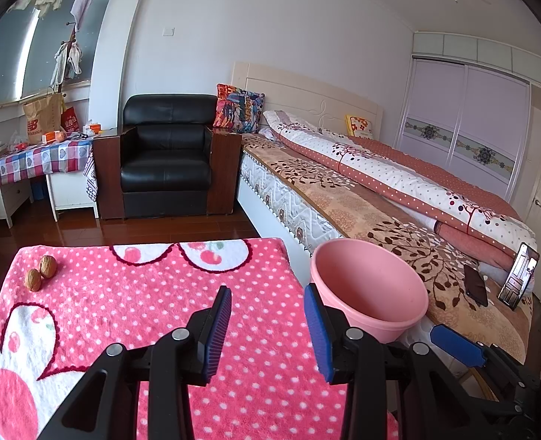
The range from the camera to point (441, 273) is 40.5 cm.
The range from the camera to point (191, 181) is 128.5 cm.
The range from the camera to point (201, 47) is 144.9 cm.
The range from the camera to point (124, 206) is 119.3 cm.
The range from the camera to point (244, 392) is 18.5 cm.
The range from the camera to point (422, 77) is 211.3 cm.
